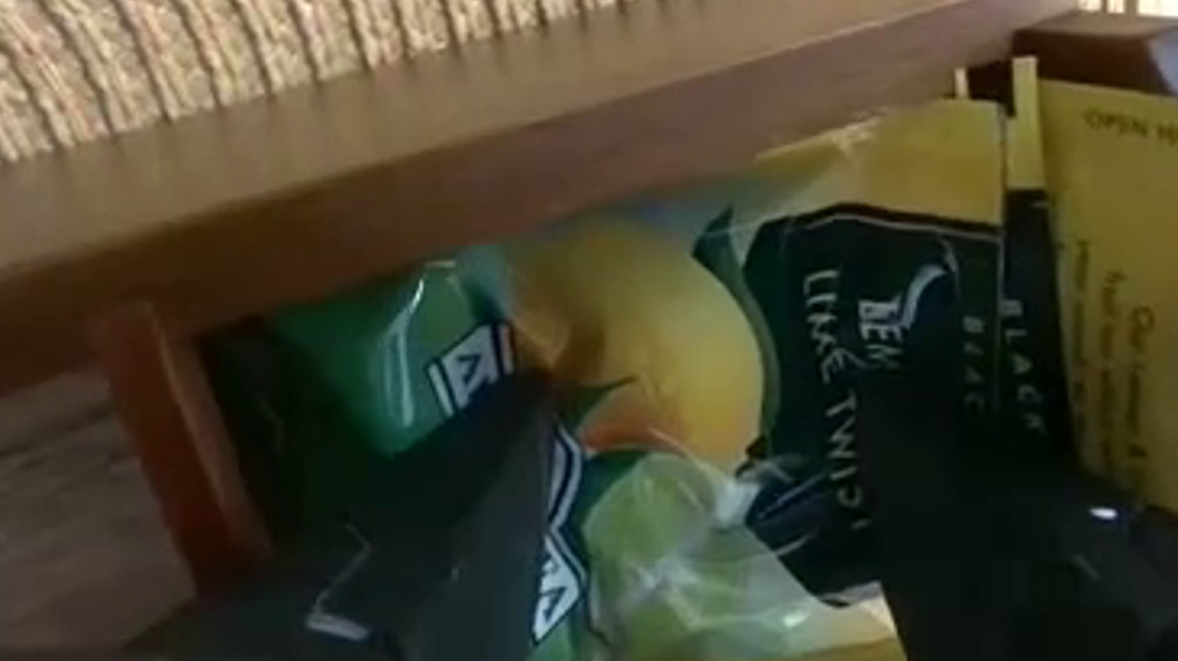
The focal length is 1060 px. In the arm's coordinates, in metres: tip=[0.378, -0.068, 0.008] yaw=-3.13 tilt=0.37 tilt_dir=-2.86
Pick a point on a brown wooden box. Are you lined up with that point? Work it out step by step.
Brown wooden box: at (401, 162)
Where the gripper would land: (724, 432)
Gap right in the image ≈ -0.033 m
Gap up in the image ≈ 0.032 m
Image right, in the arm's axes = (cos(yaw), sin(yaw)) = (cos(-3.13), sin(-3.13)) = (-1.000, -0.012)
Image up, in the arm's axes = (-sin(yaw), cos(yaw)) = (0.012, -1.000)
Move = gap right × image right + gap up × image up = -0.033 × (-1.000, -0.012) + 0.032 × (0.012, -1.000) = (0.033, -0.032) m
New position = tip + move = (0.378, -0.068) + (0.033, -0.032) = (0.411, -0.100) m
Length of the move = √(0.033² + (-0.032)²) = 0.046 m
Lined up (within 0.02 m)? 0.046 ≥ 0.02, so no
